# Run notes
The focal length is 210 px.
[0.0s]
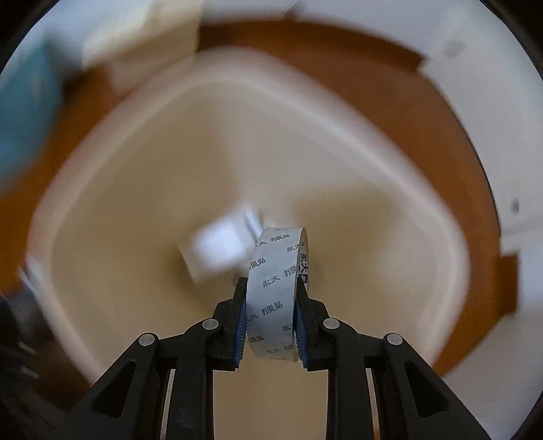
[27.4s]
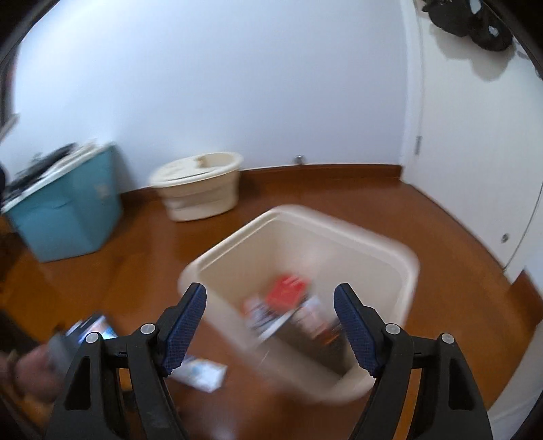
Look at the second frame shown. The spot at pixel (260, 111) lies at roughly 0.854 meters from the camera.
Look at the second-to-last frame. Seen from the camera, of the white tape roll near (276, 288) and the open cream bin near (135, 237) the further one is the open cream bin.
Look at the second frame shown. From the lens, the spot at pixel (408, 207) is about 0.839 meters away.
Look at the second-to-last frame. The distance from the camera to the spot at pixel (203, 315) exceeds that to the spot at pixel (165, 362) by 0.239 meters.
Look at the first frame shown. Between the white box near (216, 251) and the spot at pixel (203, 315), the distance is 0.108 meters.
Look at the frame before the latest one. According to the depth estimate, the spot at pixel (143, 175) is 0.344 meters from the camera.
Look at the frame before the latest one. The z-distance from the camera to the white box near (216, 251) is 0.328 meters.
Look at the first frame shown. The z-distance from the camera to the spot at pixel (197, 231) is 0.332 meters.
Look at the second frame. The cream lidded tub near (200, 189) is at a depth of 0.693 meters.
